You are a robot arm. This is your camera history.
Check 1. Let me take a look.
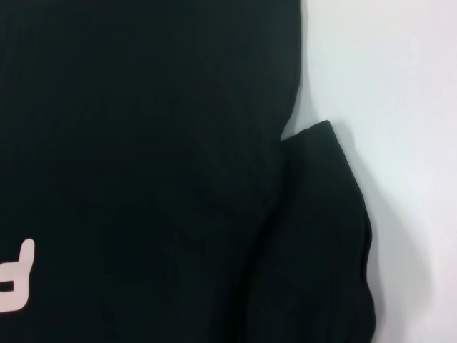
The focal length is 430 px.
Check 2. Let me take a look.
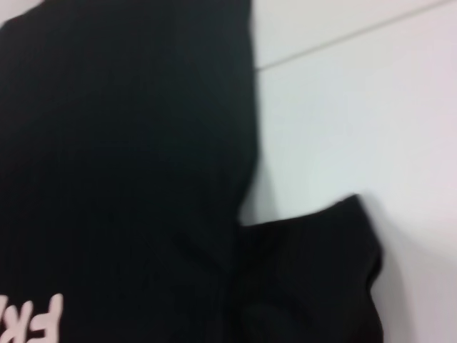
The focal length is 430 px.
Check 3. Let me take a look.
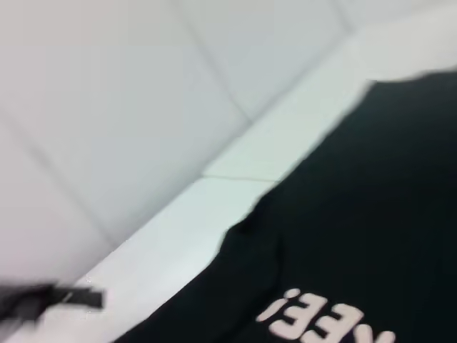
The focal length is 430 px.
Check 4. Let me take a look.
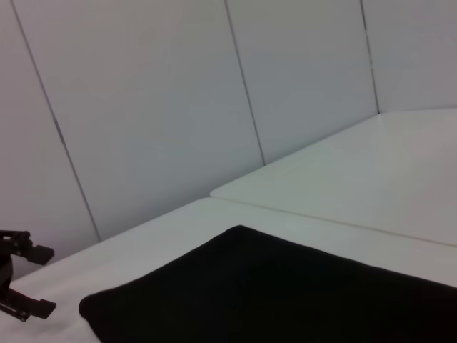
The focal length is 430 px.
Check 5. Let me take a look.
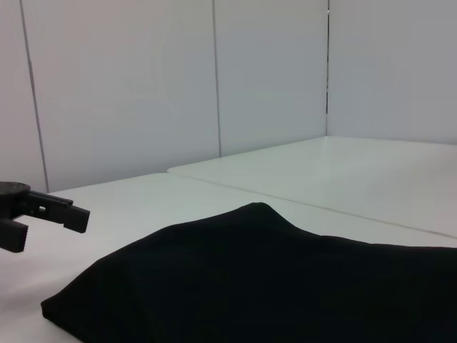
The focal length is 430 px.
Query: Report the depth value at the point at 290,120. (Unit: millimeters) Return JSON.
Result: {"result_mm": 1190}
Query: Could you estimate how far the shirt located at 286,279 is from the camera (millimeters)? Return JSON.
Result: {"result_mm": 382}
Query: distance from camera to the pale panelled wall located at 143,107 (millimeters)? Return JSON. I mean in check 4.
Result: {"result_mm": 844}
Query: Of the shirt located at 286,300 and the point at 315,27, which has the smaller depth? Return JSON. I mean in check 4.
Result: {"result": "shirt located at 286,300"}
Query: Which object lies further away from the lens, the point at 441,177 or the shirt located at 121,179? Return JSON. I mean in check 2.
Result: {"result": "shirt located at 121,179"}
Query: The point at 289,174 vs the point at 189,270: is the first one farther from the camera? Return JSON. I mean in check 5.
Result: {"result": true}
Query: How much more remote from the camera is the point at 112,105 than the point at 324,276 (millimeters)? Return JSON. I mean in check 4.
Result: {"result_mm": 354}
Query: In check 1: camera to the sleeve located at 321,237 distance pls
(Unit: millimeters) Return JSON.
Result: {"result_mm": 223}
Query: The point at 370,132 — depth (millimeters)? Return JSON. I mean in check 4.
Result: {"result_mm": 1031}
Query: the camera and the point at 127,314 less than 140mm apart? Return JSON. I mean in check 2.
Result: {"result": false}
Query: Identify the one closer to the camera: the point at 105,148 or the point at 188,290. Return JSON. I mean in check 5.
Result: {"result": "point at 188,290"}
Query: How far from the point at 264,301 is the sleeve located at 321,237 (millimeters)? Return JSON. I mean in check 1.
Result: {"result_mm": 45}
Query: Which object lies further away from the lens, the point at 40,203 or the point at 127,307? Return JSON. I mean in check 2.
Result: {"result": "point at 40,203"}
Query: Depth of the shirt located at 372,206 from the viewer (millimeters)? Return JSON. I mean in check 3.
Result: {"result_mm": 494}
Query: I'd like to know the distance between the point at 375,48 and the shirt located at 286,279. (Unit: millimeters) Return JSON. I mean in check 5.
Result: {"result_mm": 918}
